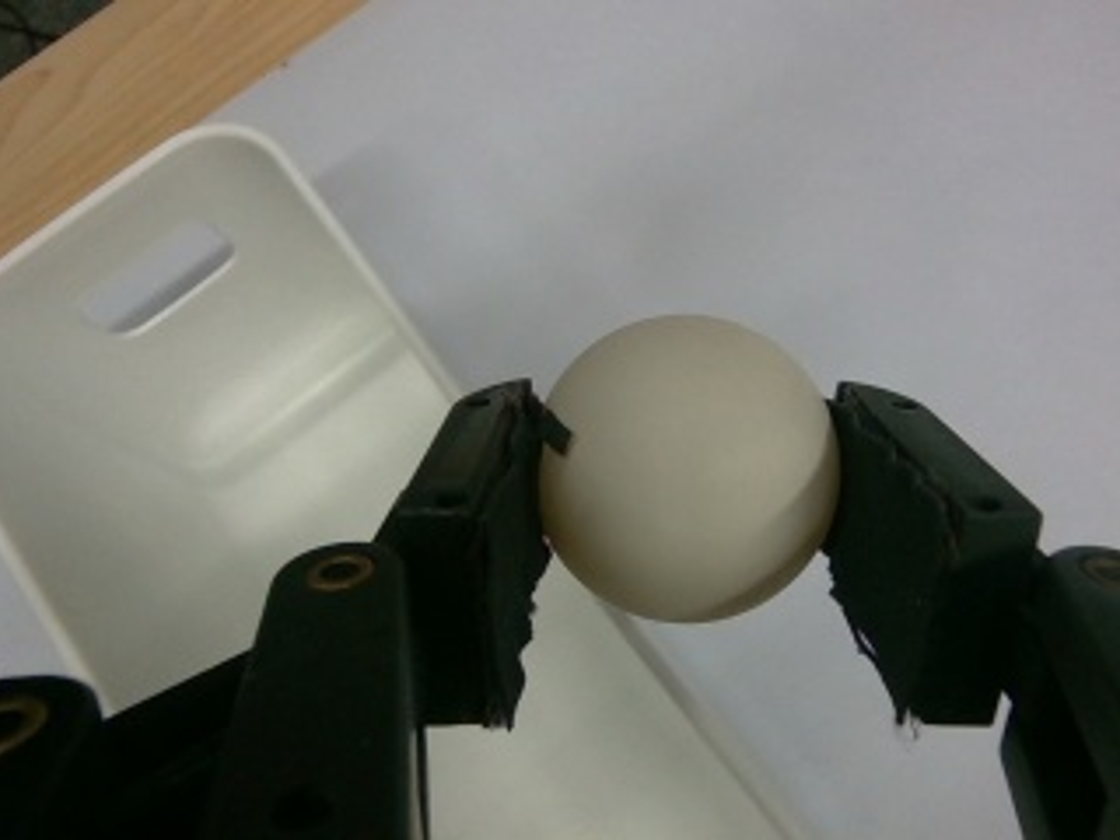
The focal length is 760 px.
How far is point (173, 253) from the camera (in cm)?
27.5
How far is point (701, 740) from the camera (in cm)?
22.5
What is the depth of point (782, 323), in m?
0.25
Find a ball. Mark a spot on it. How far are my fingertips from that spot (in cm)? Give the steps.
Where the fingertips would meet: at (677, 470), depth ≈ 11.4 cm
Ball: at (691, 481), depth ≈ 9.3 cm
Forward = object depth - fingertip depth = 9.3 - 11.4 = -2.1 cm
Right of the fingertips ≈ 0.0 cm
Down from the fingertips ≈ 0.0 cm
Distance = √(forward² + right² + down²) = √((-2.1)² + 0.0² + 0.0²) = 2.1 cm
